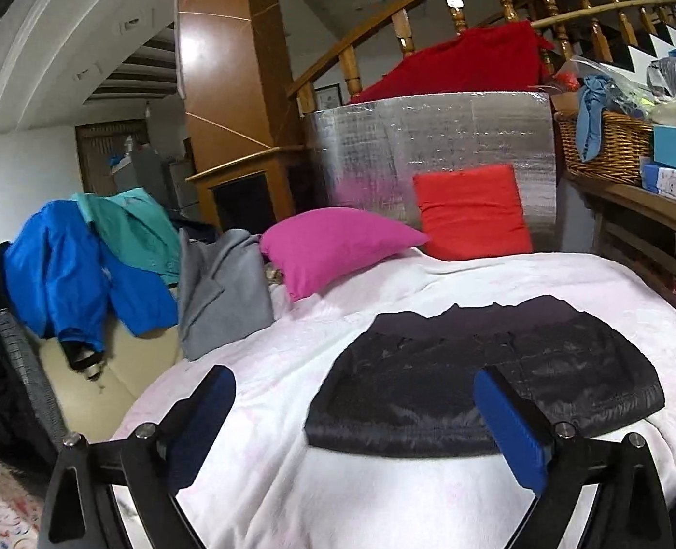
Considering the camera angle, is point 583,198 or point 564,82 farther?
point 583,198

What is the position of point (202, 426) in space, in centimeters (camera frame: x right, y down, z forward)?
(-4.7, 5.1, 8.4)

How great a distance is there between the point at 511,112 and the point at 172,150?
17.872 feet

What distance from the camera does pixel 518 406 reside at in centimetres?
7.9

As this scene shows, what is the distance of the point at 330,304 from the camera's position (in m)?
0.790

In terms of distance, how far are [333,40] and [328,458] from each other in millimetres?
4804

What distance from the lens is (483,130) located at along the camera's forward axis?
962mm

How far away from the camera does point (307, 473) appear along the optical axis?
33.3 cm

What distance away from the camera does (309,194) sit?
1235 mm

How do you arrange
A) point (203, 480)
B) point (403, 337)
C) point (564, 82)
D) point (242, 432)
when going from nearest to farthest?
1. point (203, 480)
2. point (242, 432)
3. point (403, 337)
4. point (564, 82)

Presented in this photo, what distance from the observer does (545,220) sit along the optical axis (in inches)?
39.61

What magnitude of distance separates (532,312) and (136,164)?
4690 millimetres

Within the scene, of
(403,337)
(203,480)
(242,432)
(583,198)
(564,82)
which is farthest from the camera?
(583,198)

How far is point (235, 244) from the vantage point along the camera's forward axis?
0.895 m

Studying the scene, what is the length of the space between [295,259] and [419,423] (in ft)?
1.659

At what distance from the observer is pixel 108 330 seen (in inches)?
20.60

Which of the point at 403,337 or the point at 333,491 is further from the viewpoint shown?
the point at 403,337

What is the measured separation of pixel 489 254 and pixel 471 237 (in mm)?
88

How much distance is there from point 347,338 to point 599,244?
3.980ft

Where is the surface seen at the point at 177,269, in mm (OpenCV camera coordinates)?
(-460, -16, 762)

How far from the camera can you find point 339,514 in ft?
0.895

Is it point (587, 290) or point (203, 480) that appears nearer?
point (203, 480)

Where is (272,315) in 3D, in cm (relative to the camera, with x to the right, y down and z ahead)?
(-18.0, 11.0, 78.8)
